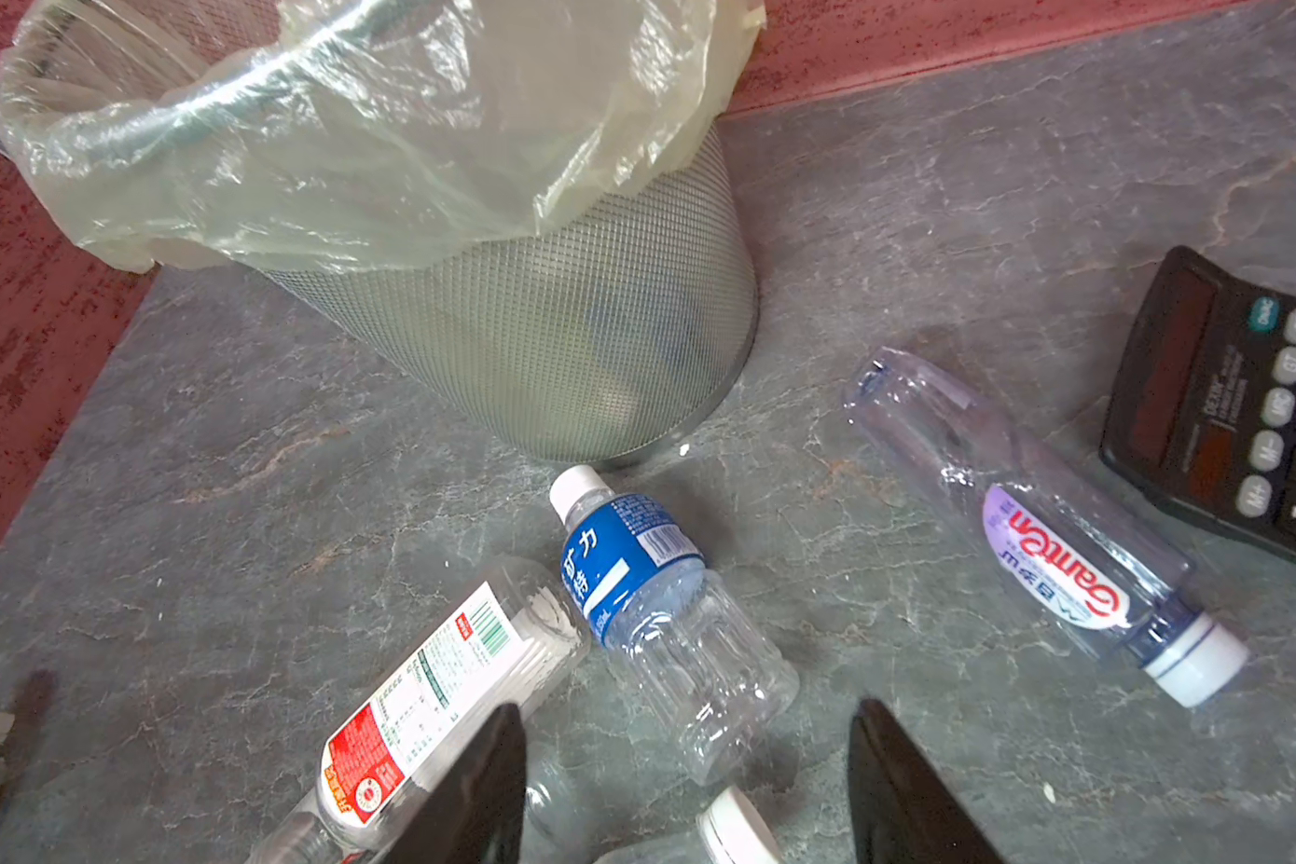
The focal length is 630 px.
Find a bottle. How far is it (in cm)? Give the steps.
Location: (1095, 566)
Endpoints: (1008, 569), (1082, 477)
Apparent span = sqrt((1082 - 1008)^2 + (569 - 477)^2) = 118 px
Real span: about 4.8 cm
Distance = focal length * real span / apparent span = 630 * 4.8 / 118 = 25.6 cm
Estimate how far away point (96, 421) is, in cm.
61.7
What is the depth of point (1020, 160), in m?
0.412
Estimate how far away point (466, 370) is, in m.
0.308
